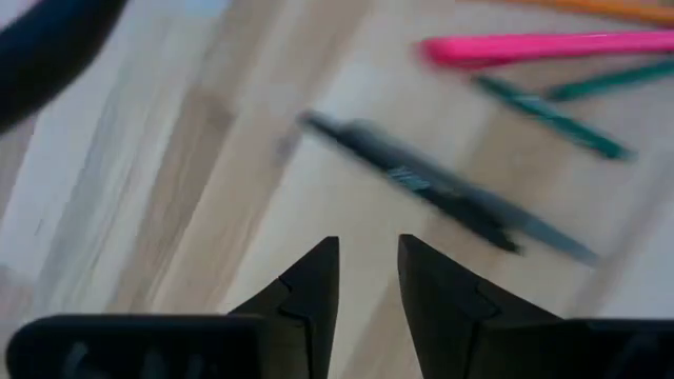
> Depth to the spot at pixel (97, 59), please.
Around 22 cm
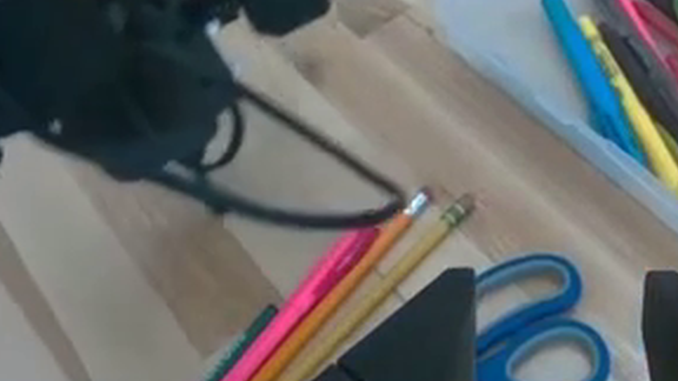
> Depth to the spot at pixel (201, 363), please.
Around 38 cm
